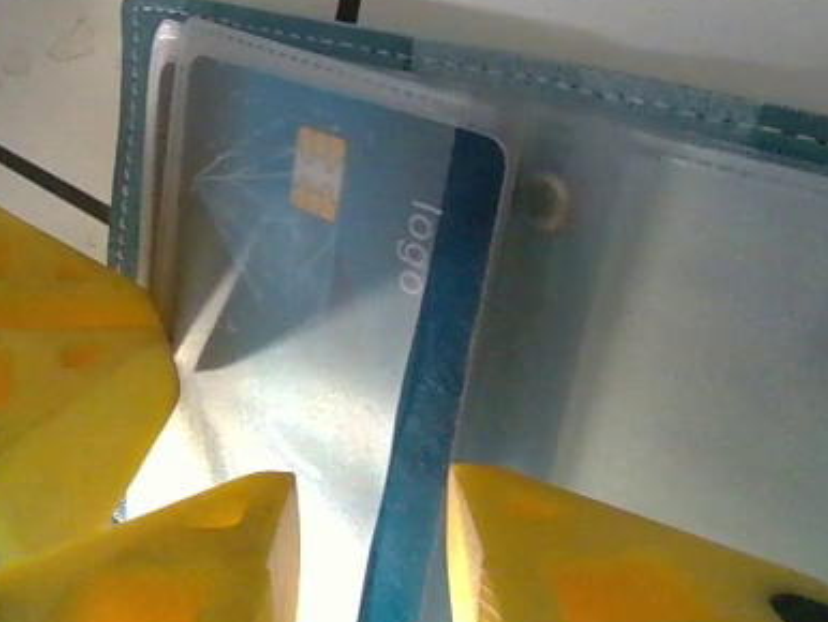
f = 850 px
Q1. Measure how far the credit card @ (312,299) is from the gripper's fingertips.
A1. about 32 millimetres

